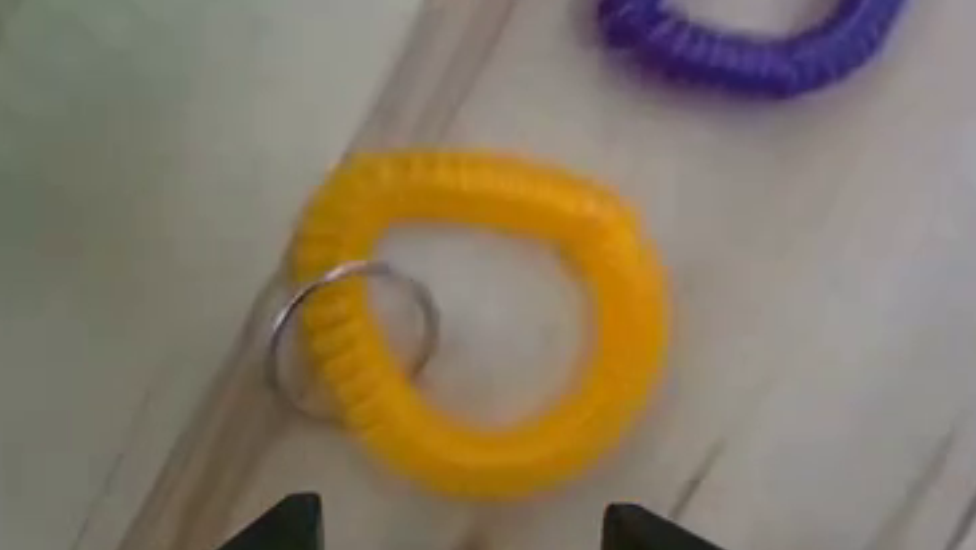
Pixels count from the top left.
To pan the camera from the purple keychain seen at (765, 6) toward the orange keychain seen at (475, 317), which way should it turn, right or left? left
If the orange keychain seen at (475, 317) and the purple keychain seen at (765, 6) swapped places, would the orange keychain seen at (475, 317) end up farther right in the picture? yes
